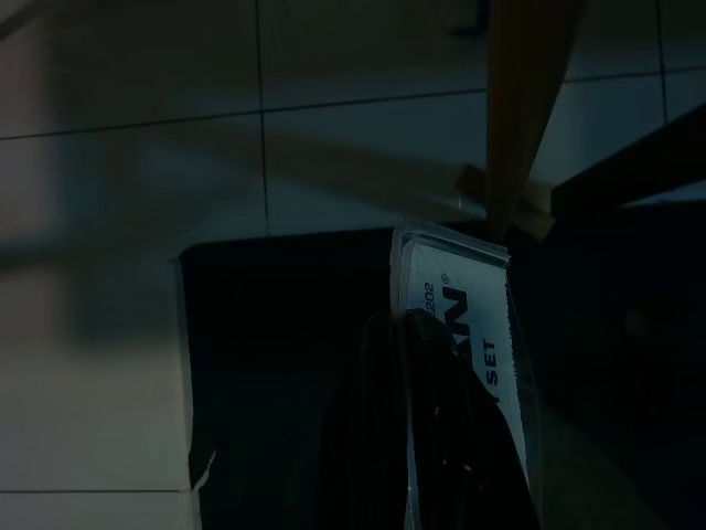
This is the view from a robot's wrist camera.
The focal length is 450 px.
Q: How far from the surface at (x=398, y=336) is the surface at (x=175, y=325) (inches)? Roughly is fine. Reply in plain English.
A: Around 25 inches, point to point.
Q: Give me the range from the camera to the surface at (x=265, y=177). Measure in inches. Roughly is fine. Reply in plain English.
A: Close to 27 inches.
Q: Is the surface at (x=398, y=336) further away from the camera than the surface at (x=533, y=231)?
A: No
